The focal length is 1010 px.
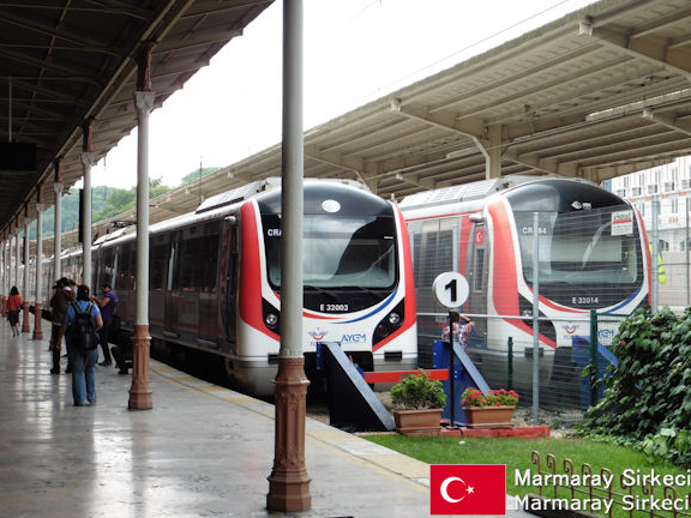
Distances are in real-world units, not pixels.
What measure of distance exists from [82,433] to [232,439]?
1815 millimetres

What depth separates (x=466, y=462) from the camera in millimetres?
9679

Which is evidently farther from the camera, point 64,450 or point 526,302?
point 526,302

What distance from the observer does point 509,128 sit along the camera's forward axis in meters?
30.2

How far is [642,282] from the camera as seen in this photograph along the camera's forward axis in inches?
632

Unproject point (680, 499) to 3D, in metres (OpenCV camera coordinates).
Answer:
(2.56, 1.84, 7.67)

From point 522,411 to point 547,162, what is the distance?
22.2 m

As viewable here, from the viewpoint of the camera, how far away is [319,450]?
9.84 metres

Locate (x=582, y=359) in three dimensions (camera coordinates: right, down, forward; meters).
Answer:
(3.20, 1.35, 13.60)

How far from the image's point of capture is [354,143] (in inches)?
1346

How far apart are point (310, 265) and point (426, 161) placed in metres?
21.9

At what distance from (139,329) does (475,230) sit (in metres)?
6.16

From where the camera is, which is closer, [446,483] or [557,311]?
[446,483]

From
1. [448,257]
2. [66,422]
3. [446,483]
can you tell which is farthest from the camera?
[448,257]

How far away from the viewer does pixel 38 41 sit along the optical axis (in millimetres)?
17061

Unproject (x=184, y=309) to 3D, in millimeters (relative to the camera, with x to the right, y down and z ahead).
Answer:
(-3023, 956, 19076)

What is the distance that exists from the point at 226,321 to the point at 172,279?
4613mm

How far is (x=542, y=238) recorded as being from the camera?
635 inches

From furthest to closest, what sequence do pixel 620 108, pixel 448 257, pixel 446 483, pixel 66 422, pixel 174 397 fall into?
pixel 620 108 > pixel 448 257 > pixel 174 397 > pixel 66 422 > pixel 446 483

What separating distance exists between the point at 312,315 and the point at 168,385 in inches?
129

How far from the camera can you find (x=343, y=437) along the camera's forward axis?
1067 centimetres

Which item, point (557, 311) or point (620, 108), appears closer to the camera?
point (557, 311)

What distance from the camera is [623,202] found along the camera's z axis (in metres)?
17.2
